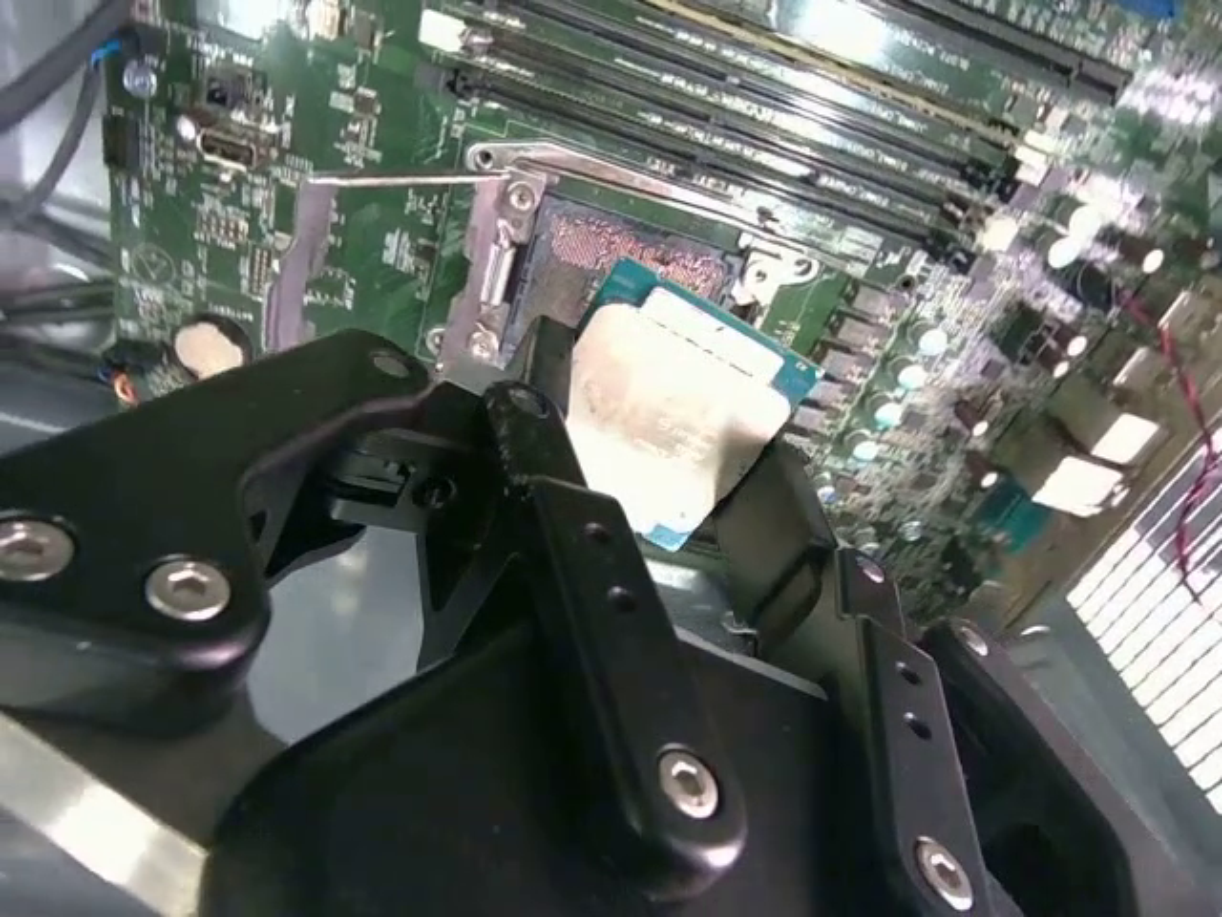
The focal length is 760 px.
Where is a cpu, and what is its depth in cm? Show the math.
Position in the image: (669, 409)
Edges: (572, 354), (750, 464)
Size in the image = √((750 - 572)² + (464 - 354)²) = 209 px
Actual size ≈ 4.2 cm
Distance = focal length × actual size / size in the image = 760 × 4.2 / 209 = 15.3 cm
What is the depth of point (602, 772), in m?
0.062
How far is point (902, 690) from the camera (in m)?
0.091
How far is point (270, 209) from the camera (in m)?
0.209
